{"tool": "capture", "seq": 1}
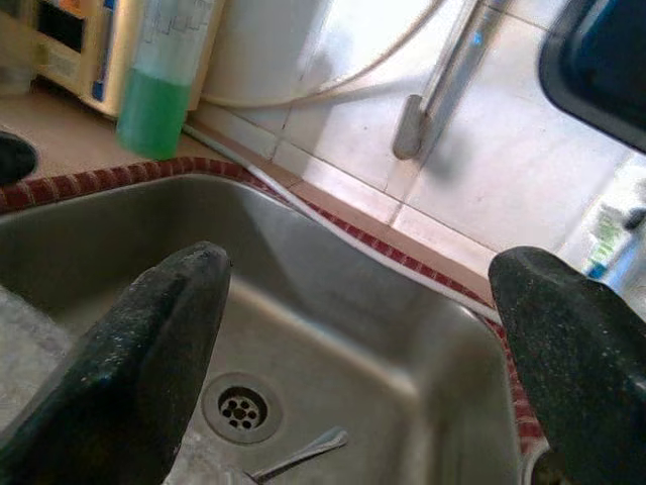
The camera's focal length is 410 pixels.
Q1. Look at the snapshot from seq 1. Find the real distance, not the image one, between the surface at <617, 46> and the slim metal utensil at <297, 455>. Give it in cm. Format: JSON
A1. {"value_cm": 47.4}

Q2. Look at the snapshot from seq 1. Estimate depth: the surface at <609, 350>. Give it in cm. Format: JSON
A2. {"value_cm": 6.3}

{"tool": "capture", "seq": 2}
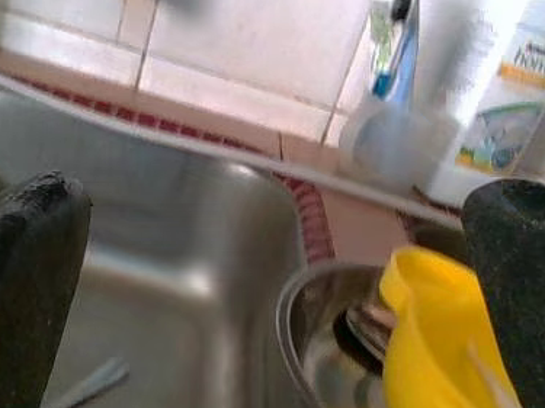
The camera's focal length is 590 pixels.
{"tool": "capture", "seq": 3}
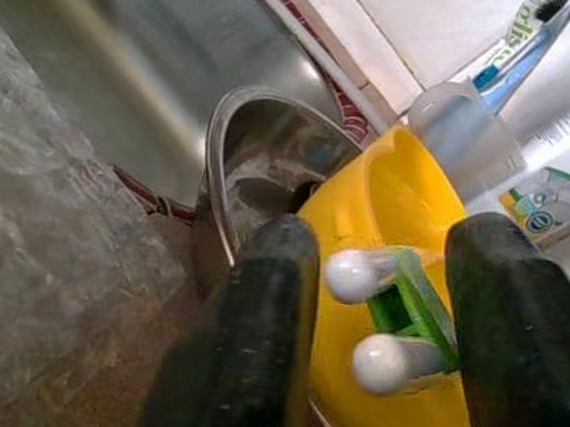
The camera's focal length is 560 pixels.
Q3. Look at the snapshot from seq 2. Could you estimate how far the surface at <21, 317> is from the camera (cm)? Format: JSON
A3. {"value_cm": 7.0}

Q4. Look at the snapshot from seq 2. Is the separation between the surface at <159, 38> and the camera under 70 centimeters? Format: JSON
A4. {"value": true}

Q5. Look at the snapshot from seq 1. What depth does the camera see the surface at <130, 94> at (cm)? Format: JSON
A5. {"value_cm": 38.7}

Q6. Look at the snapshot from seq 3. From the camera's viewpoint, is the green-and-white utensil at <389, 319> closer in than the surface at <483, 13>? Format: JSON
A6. {"value": true}

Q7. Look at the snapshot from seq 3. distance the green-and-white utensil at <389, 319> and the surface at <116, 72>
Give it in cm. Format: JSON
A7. {"value_cm": 41.5}

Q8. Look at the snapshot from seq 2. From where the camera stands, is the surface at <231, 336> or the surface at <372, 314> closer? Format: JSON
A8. {"value": "surface at <372, 314>"}

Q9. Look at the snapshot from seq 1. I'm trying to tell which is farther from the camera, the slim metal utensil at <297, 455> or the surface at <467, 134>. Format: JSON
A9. {"value": "surface at <467, 134>"}

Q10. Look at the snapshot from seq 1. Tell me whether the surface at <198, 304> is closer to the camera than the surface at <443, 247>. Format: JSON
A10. {"value": true}

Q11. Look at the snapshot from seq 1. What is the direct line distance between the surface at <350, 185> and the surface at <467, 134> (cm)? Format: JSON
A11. {"value_cm": 15.5}

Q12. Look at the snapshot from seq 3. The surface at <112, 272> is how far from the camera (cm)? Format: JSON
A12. {"value_cm": 12.0}

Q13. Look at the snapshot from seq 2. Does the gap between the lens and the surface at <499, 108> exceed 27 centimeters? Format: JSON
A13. {"value": true}

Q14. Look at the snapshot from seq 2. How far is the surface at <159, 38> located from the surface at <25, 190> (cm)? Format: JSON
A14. {"value_cm": 47.2}

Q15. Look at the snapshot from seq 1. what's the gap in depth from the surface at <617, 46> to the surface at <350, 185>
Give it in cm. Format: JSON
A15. {"value_cm": 16.1}

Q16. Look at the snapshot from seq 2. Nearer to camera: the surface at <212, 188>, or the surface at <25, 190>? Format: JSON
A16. {"value": "surface at <25, 190>"}

